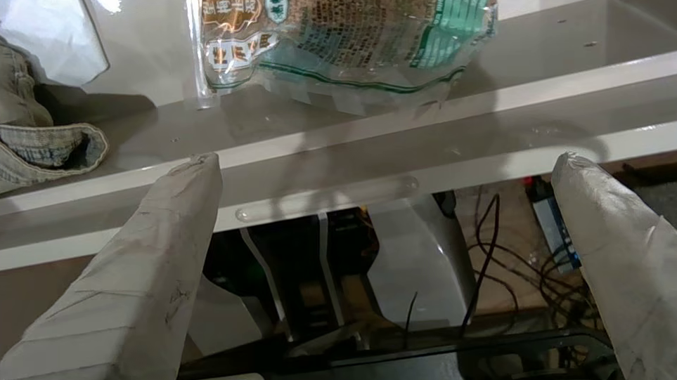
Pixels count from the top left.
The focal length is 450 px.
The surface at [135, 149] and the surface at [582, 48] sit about 0.367 m from each other.
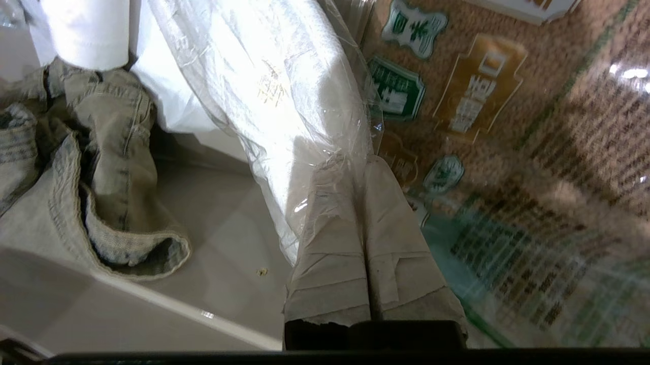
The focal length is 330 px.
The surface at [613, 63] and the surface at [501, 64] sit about 0.039 m from each other.
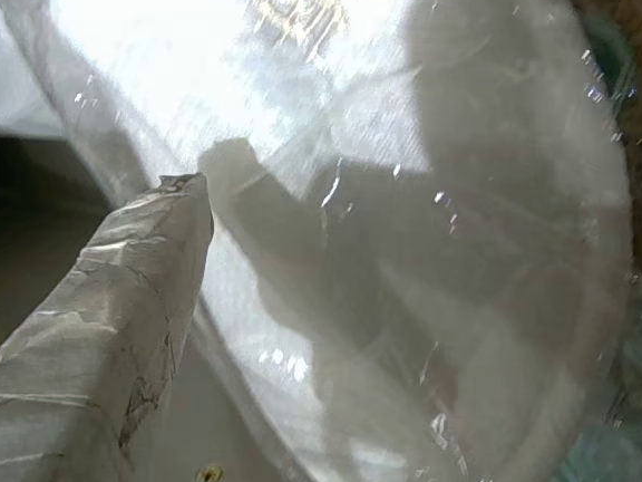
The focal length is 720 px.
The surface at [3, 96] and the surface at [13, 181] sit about 0.057 m from each other.
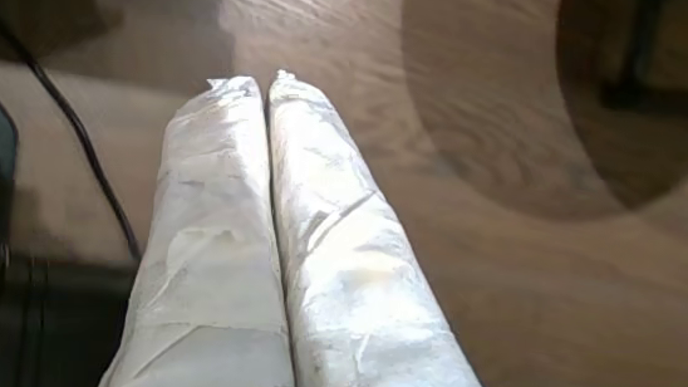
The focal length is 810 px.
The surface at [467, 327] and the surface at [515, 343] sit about 0.074 m from each other.
